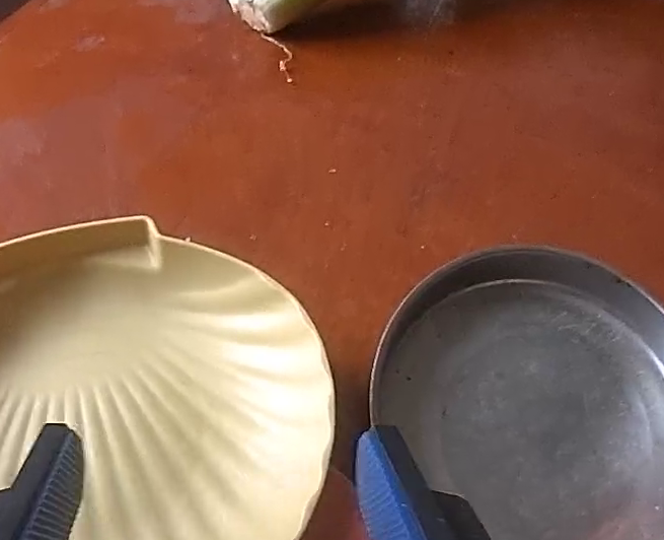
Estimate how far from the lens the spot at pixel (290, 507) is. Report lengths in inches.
6.2 inches

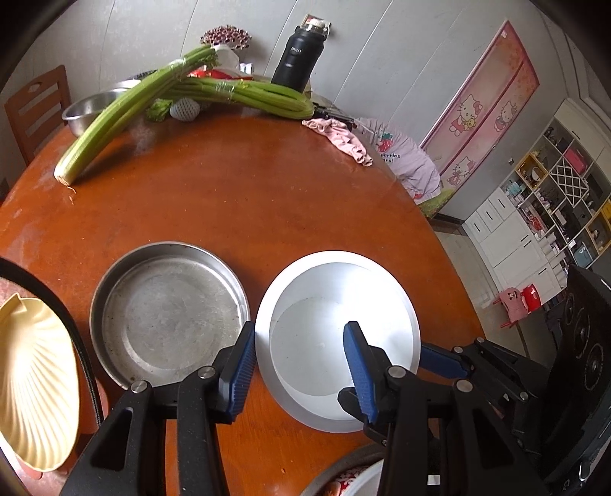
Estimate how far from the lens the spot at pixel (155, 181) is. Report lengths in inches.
9.9 inches

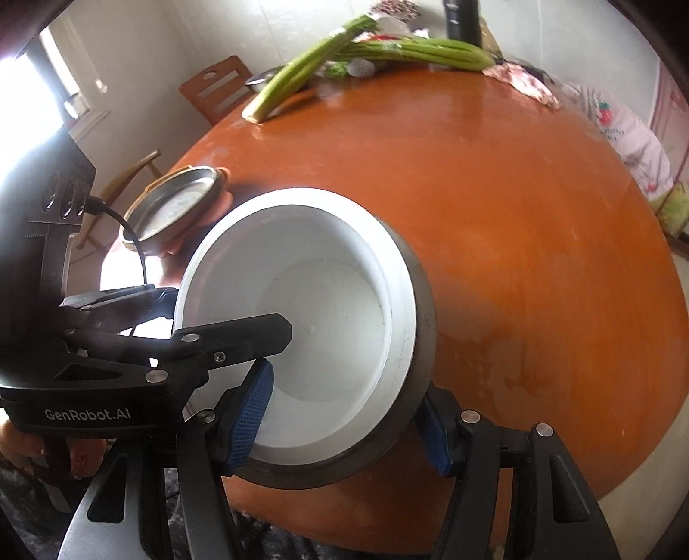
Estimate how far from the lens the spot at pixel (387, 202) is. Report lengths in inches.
8.9 inches

